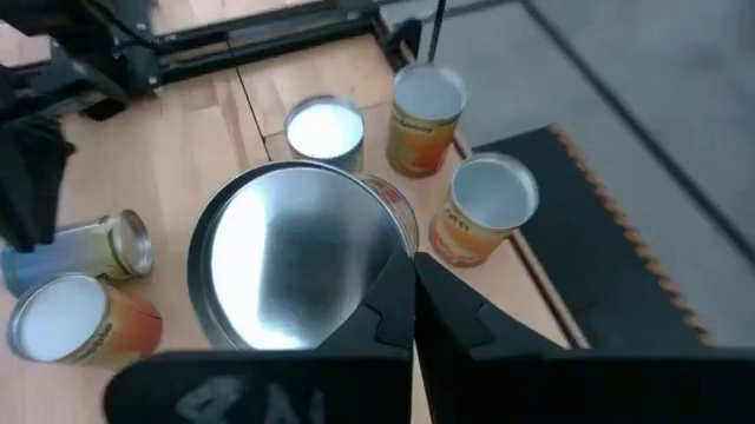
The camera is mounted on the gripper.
The orange can @ (428, 86) is the destination. Which way should the blue-labelled can @ (100, 247) be pushed: left or right?
Answer: Right
On the screen, to get to the blue-labelled can @ (100, 247), which vertical direction does the orange can @ (428, 86) need to take?
Answer: Down
Is the width of the orange can @ (428, 86) smaller than 10cm? Yes or no?
Answer: Yes
